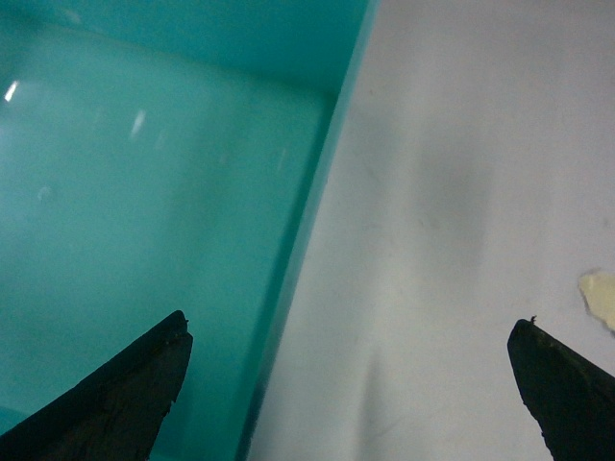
Of the spot at (116, 250) and the spot at (568, 70), which is a longer way from the camera?
spot at (568, 70)
Distance of the spot at (498, 154) from the lens (millimetres)? Digits only.
236
Under 530 millimetres from the camera, the spot at (148, 283)? Reply YES or NO.
YES
How far is the spot at (560, 99) from where the picture was taken (millimetres)? Digits only.
250
How far from the camera would you say the spot at (31, 281) is (millimetres)? Digits only.
211
How far away from the viewer does the spot at (405, 221) sit (millimetres)? Digits only.
221
For the log: distance between the spot at (148, 283) and the spot at (568, 70) (millimetres)? Digits only.
299
What is the Euclidean distance between the spot at (116, 250) and the spot at (405, 221) (millimetres)? Digits only.
165
